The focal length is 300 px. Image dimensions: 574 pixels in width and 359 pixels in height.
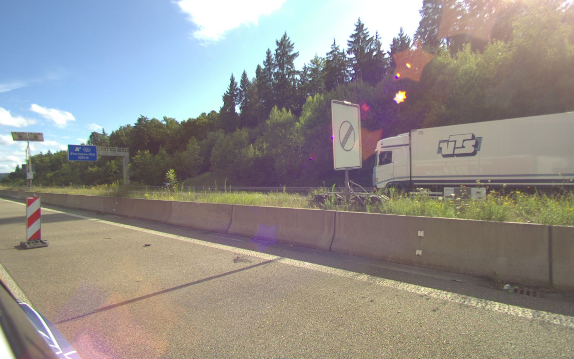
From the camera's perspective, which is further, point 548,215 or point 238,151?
point 238,151

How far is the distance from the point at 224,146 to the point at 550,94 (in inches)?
1547

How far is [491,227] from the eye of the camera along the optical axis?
4.65 meters

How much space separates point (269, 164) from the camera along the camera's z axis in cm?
3720

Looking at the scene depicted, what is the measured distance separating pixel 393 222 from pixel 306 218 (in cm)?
202

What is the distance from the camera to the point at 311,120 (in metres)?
32.2

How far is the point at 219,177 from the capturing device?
47.2 meters

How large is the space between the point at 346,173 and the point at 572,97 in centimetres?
1797

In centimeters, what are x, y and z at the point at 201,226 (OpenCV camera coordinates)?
(-260, 148, 953)

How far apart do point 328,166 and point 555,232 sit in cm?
2894

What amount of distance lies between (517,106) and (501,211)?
2214cm

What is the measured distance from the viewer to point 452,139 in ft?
49.3

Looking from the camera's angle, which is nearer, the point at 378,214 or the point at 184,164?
the point at 378,214

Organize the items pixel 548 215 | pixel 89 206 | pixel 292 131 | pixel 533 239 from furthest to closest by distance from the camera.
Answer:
pixel 292 131
pixel 89 206
pixel 548 215
pixel 533 239

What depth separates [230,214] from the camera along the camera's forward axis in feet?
28.8

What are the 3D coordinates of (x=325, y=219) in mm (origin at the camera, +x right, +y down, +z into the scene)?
(955, 883, 6649)

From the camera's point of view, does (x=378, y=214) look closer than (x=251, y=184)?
Yes

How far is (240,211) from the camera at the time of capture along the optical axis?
851 cm

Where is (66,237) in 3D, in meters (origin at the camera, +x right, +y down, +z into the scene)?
(-6.13, 1.61, 8.47)

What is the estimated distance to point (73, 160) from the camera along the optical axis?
2217 inches

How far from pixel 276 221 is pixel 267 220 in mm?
314

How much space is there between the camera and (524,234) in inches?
173

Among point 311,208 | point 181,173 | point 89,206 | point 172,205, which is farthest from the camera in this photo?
point 181,173
